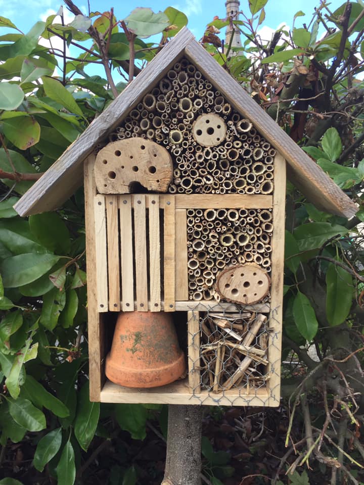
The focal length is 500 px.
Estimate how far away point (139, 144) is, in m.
0.659
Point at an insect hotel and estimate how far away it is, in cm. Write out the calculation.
Location: (184, 235)
Edges: (182, 31), (187, 402)
Span in pixels = √((187 − 182)² + (402 − 31)²) = 371 px
Real span ≈ 50.6 cm
Distance from the camera = focal length × real span ÷ span in pixels = 500 × 50.6 ÷ 371 = 68.2 cm
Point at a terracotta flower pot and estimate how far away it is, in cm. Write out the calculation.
Location: (144, 350)
Edges: (136, 386), (153, 311)
Span in pixels = √((153 − 136)² + (386 − 311)²) = 77 px
Real span ≈ 10.7 cm
Distance from the camera = focal length × real span ÷ span in pixels = 500 × 10.7 ÷ 77 = 69.5 cm
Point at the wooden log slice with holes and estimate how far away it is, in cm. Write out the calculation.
Location: (133, 167)
Edges: (94, 169), (172, 164)
Span in pixels = √((172 − 94)² + (169 − 164)²) = 78 px
Real span ≈ 10.3 cm
Distance from the camera = focal length × real span ÷ span in pixels = 500 × 10.3 ÷ 78 = 66.0 cm
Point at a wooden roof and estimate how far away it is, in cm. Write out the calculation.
Location: (135, 91)
Edges: (64, 151), (287, 136)
Span in pixels = √((287 − 64)² + (151 − 136)²) = 224 px
Real span ≈ 28.9 cm
Distance from the camera = focal length × real span ÷ span in pixels = 500 × 28.9 ÷ 224 = 64.5 cm
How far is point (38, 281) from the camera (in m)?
0.805
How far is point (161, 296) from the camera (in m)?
0.722
